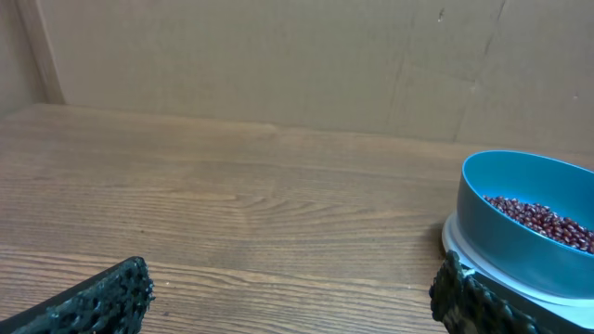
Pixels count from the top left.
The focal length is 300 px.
end effector aim correction toward the white scale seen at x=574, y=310 (cm; positive means left and up) ... (-23, -15)
the blue bowl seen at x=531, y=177 distance along gripper axis (cm) ... 24
forward distance from the fingertips along the gripper's axis to the white scale (cm) ... 10
the blue bowl left-right relation to gripper ... right
